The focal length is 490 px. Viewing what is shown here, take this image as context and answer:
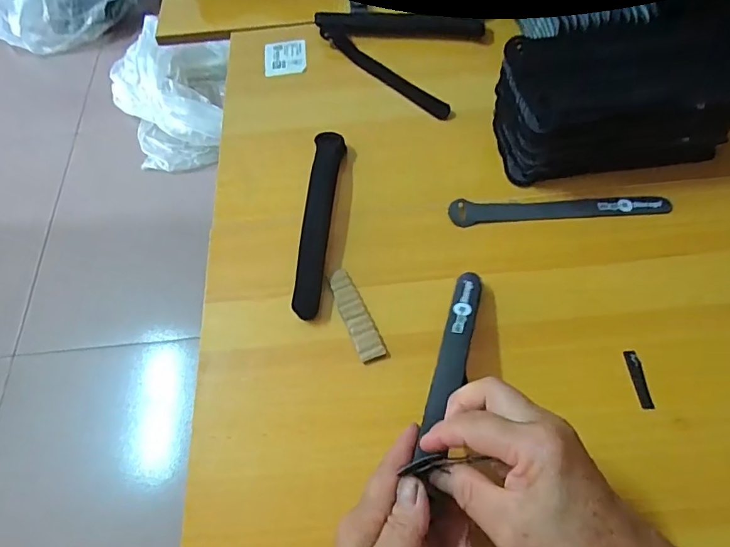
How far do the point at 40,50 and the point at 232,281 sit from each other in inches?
61.69

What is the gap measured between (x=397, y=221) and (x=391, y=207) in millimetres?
18

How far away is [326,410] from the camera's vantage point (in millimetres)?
372

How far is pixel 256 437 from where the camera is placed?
366 millimetres

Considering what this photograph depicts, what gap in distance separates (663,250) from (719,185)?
0.375ft

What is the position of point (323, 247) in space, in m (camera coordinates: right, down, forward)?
(-0.037, -0.023, 0.436)

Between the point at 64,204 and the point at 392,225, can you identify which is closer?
the point at 392,225

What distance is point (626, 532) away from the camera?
0.235m

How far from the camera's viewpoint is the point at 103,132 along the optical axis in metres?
1.323

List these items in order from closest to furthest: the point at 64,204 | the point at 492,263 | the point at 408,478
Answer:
the point at 408,478, the point at 492,263, the point at 64,204

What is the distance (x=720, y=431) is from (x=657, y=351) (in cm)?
6.5

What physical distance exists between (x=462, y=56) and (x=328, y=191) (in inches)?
9.26

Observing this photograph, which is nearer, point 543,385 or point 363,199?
point 543,385

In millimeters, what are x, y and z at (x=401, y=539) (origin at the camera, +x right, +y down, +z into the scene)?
(19, 139, 254)

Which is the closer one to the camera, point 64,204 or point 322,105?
point 322,105

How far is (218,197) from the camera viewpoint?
485 millimetres

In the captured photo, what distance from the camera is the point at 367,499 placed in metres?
0.280

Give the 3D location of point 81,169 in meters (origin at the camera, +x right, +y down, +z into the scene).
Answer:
(-0.738, -0.272, 1.267)

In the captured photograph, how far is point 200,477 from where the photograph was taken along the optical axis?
1.170 feet

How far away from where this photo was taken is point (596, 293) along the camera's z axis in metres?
0.389

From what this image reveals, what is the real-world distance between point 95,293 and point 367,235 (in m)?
1.140

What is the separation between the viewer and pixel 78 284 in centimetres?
128.2

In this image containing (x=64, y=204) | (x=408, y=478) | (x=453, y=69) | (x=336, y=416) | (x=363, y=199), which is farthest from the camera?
(x=64, y=204)
